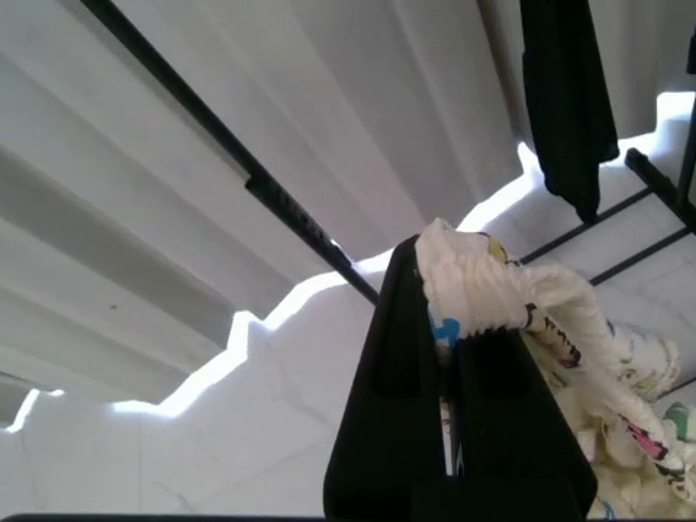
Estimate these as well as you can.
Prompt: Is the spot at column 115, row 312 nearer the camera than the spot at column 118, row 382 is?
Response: Yes

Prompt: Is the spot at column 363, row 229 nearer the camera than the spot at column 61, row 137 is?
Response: No

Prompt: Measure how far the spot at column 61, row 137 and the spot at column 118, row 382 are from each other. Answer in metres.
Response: 0.76

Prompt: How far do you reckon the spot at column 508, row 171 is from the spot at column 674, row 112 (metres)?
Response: 0.43

